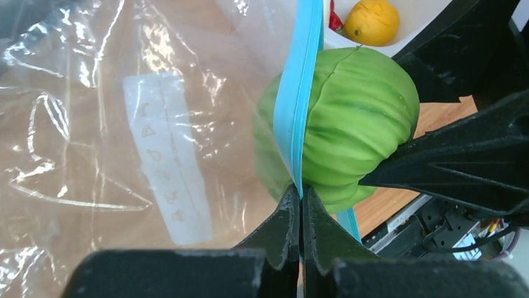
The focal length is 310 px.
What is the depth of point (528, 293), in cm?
3.3
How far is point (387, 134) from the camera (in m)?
0.138
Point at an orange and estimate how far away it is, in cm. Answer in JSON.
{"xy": [372, 19], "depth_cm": 38.9}
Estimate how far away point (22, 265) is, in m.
0.257
